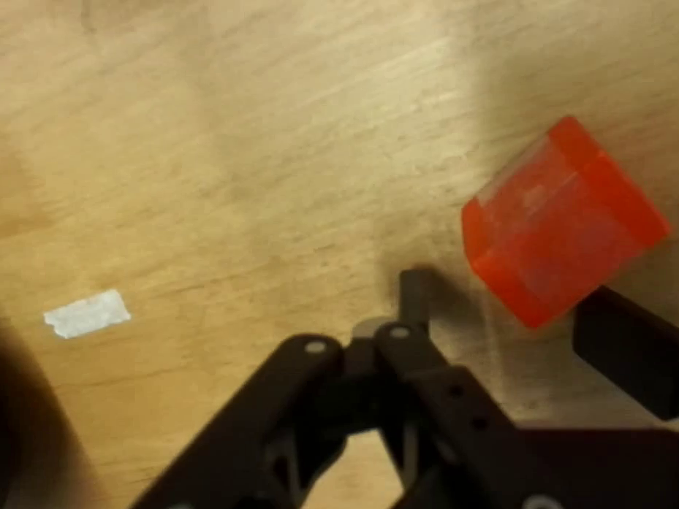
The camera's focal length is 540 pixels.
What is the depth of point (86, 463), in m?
0.24
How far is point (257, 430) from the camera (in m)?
0.09
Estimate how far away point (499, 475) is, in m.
0.07
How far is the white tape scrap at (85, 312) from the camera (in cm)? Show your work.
Real size ≈ 1.4 cm
Edges: (81, 299), (92, 332)
Size in pixels = √((92 − 81)² + (332 − 299)²) = 35 px
Depth = focal length × real size / size in pixels = 540 × 1.4 / 35 = 21.6 cm
